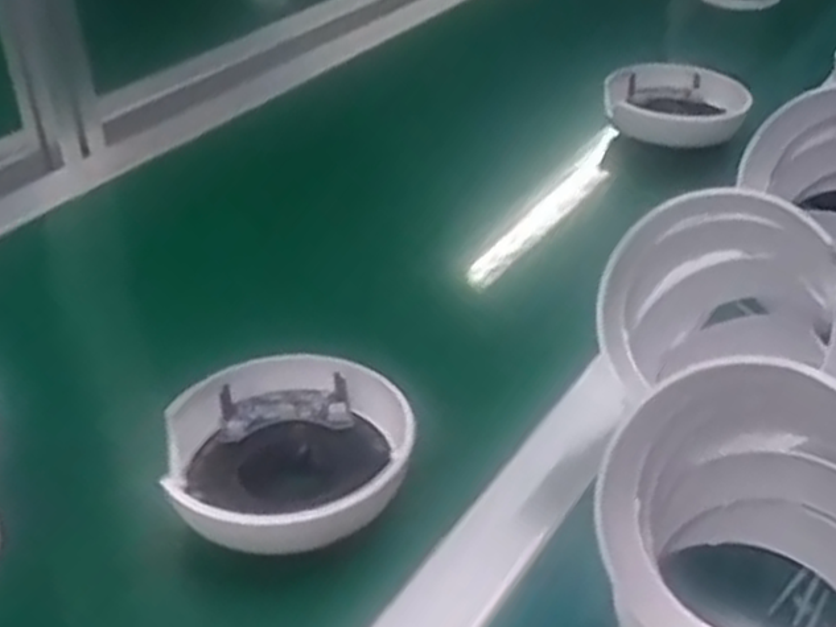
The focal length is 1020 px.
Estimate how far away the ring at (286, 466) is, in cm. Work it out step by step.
Opposite edges: (167, 443), (414, 443)
True span ≈ 12.0 cm
Span in the image = 414 - 167 = 247 px
Depth = focal length · true span / span in the image = 1020 · 12.0 / 247 = 49.6 cm
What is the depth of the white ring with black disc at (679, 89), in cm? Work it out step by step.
Opposite edges: (603, 89), (752, 104)
True span ≈ 12.6 cm
Span in the image = √((752 - 603)² + (104 - 89)²) = 150 px
Depth = focal length · true span / span in the image = 1020 · 12.6 / 150 = 85.7 cm
